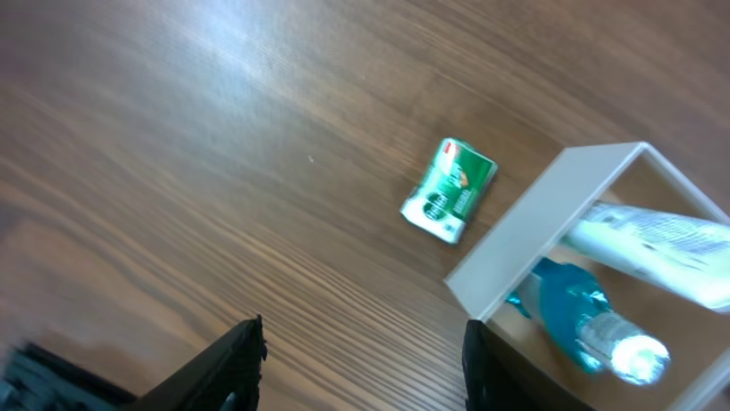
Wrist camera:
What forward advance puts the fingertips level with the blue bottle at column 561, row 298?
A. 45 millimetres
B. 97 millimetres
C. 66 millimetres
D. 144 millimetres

D

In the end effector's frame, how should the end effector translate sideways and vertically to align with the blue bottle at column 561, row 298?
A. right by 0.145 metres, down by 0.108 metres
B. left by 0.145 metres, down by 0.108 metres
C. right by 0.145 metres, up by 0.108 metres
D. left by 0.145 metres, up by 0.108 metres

A

